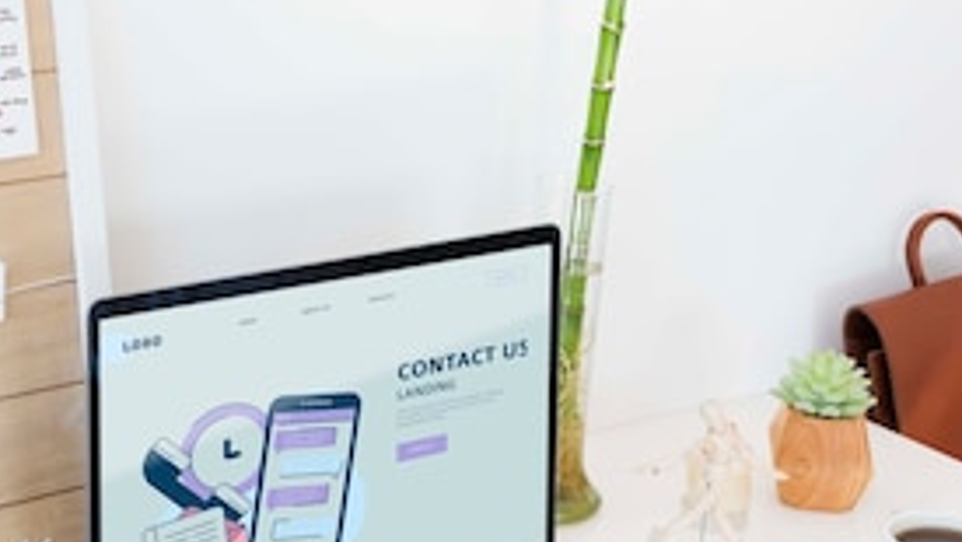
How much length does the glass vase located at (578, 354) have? 20 centimetres.
